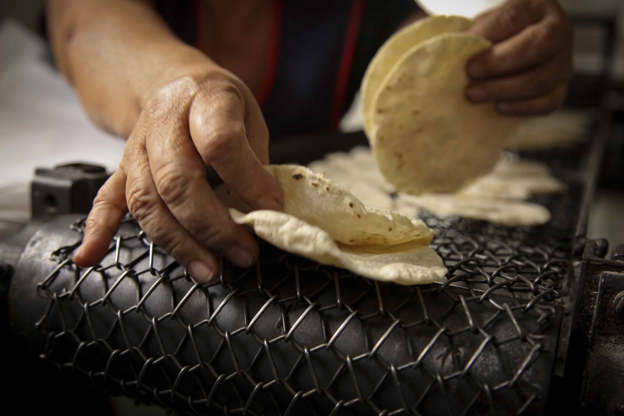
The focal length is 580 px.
farther item, the surface at (178, 138) vs the surface at (476, 47): The surface at (476, 47).
the puffed tortilla at (343, 230) z-depth: 328 mm.
the surface at (94, 355) depth value: 357 mm.
depth to the surface at (218, 346): 316 mm.
